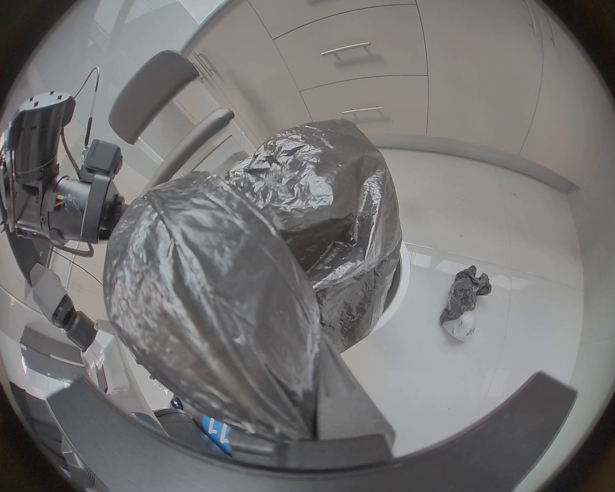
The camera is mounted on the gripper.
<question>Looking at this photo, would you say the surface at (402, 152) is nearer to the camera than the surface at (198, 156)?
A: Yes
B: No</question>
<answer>B: No</answer>
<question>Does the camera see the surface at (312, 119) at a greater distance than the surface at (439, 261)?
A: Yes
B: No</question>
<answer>A: Yes</answer>
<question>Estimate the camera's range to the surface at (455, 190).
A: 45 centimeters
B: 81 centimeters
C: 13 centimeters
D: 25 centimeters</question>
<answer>A: 45 centimeters</answer>
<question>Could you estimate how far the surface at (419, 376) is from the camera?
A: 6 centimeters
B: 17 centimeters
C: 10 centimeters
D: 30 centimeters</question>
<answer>D: 30 centimeters</answer>
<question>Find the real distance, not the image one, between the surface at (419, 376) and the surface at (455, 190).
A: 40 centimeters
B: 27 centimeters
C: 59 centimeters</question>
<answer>C: 59 centimeters</answer>
